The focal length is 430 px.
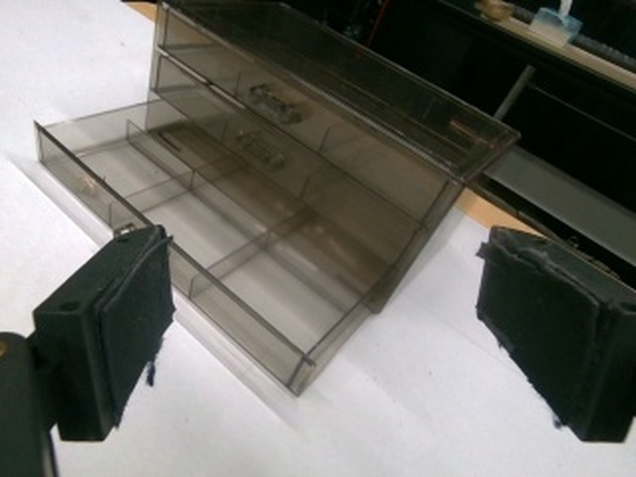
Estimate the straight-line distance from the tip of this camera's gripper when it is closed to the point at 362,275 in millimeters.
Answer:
187

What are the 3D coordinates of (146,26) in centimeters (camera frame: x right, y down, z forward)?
(-20.6, -25.3, 50.0)

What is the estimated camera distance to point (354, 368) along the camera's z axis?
23.9 centimetres

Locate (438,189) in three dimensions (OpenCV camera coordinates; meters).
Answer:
(0.061, -0.025, 0.224)

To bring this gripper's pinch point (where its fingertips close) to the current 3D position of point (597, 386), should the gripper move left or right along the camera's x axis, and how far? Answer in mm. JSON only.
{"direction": "right", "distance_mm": 44}

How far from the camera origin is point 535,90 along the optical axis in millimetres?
1434

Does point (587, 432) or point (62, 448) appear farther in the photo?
point (62, 448)

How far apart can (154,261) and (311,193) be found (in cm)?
18.7

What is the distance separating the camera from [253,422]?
197 millimetres

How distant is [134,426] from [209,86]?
8.29 inches

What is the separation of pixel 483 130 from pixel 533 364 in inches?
10.06

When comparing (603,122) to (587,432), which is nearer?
(587,432)

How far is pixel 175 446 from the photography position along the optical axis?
0.178m

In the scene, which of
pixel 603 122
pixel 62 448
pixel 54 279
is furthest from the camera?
pixel 603 122

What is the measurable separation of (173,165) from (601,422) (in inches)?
11.76

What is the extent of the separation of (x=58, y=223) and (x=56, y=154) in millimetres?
45

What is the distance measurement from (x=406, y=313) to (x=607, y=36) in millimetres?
1549

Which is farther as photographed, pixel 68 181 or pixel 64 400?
pixel 68 181

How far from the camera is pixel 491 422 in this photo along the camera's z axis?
246 mm

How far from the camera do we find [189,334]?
0.718 feet

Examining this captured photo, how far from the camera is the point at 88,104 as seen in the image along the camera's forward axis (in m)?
0.343

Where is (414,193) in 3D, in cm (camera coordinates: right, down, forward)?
(5.0, -2.4, 23.1)

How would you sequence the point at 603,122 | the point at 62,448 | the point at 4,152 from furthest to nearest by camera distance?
1. the point at 603,122
2. the point at 4,152
3. the point at 62,448

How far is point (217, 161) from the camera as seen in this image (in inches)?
13.29

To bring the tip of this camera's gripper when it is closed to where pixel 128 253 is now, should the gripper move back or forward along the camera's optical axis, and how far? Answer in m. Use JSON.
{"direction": "back", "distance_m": 0.031}

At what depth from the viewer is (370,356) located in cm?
24.9

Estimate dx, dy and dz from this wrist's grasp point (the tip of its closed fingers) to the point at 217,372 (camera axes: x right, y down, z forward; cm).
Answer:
(-5.1, 5.7, 9.6)
